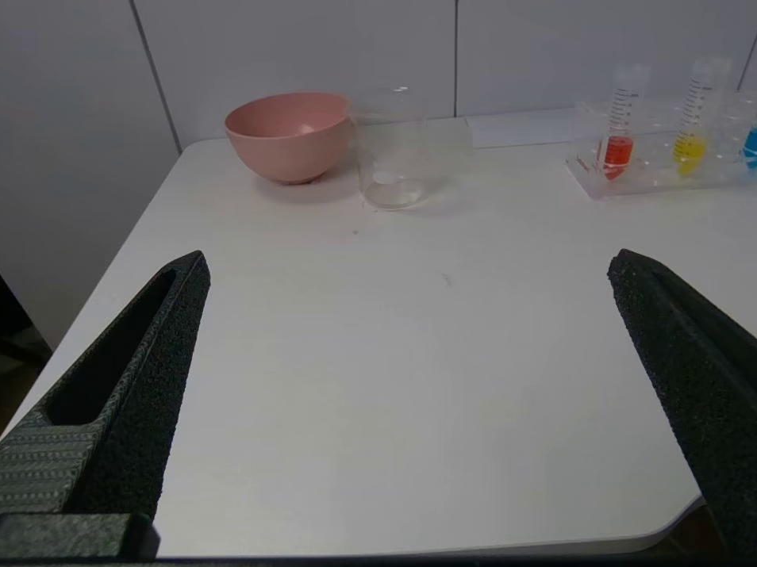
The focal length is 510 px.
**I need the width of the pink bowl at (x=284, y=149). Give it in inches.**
5 in

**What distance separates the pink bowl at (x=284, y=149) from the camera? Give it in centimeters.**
54 cm

